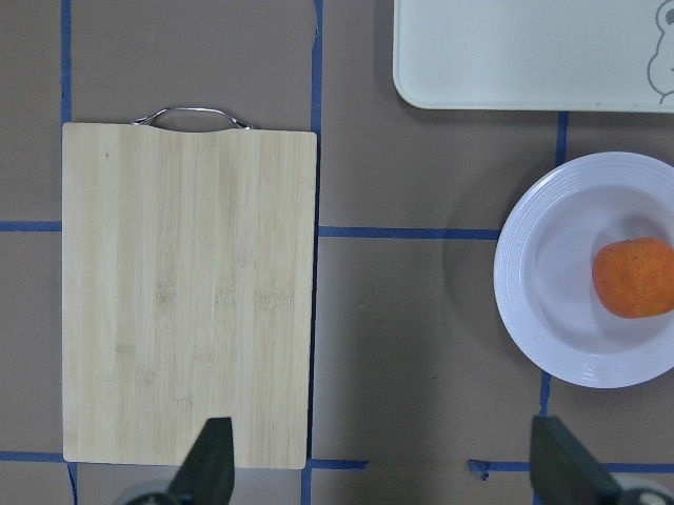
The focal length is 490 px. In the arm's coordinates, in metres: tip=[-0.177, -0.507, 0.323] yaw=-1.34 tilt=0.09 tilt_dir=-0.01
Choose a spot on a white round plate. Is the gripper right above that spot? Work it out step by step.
White round plate: pixel (602, 199)
Where the gripper would land: (348, 302)
Error right in the picture ~ 0.242 m
Error up in the picture ~ 0.095 m
Picture right, in the arm's axes = (cos(yaw), sin(yaw)) = (cos(-1.34), sin(-1.34)) = (0.229, -0.973)
Picture up, in the arm's axes = (-sin(yaw), cos(yaw)) = (0.973, 0.229)
Move = error right * picture right + error up * picture up = 0.242 * (0.229, -0.973) + 0.095 * (0.973, 0.229) = (0.148, -0.214) m
Goal = tip + move = (-0.177, -0.507) + (0.148, -0.214) = (-0.029, -0.721) m
Distance to move = sqrt(0.148**2 + (-0.214)**2) = 0.260 m
Lined up (within 0.02 m)? 0.260 >= 0.02, so no
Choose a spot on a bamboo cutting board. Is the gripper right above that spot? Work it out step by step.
Bamboo cutting board: pixel (187, 226)
Where the gripper would land: (348, 302)
Error right in the picture ~ -0.151 m
Error up in the picture ~ 0.079 m
Picture right, in the arm's axes = (cos(yaw), sin(yaw)) = (cos(-1.34), sin(-1.34)) = (0.229, -0.973)
Picture up, in the arm's axes = (-sin(yaw), cos(yaw)) = (0.973, 0.229)
Move = error right * picture right + error up * picture up = -0.151 * (0.229, -0.973) + 0.079 * (0.973, 0.229) = (0.042, 0.165) m
Goal = tip + move = (-0.177, -0.507) + (0.042, 0.165) = (-0.135, -0.342) m
Distance to move = sqrt(0.042**2 + 0.165**2) = 0.170 m
Lined up (within 0.02 m)? 0.170 >= 0.02, so no
